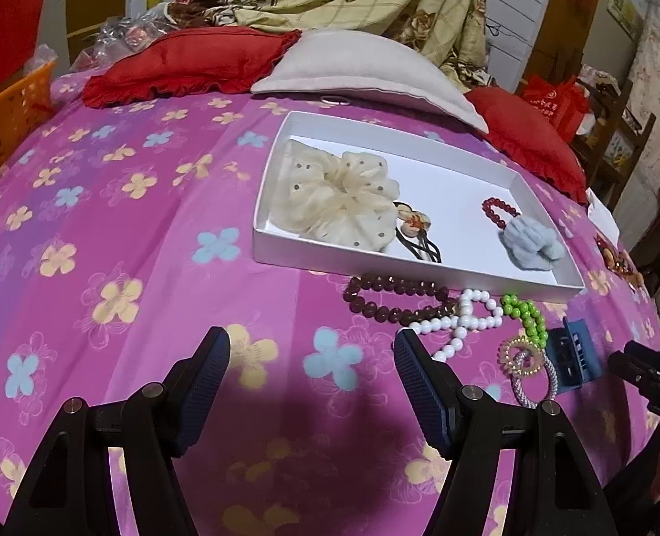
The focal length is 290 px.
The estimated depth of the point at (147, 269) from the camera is 18.1 cm.
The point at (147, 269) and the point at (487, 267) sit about 29.1 cm from each other.
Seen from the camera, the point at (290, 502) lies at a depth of 11.7 cm.
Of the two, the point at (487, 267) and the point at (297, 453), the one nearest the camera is the point at (297, 453).
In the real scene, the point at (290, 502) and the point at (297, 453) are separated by 2.9 cm, point to point.
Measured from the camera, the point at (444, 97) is 43.0 cm away.
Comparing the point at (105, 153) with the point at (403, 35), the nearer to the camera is the point at (105, 153).
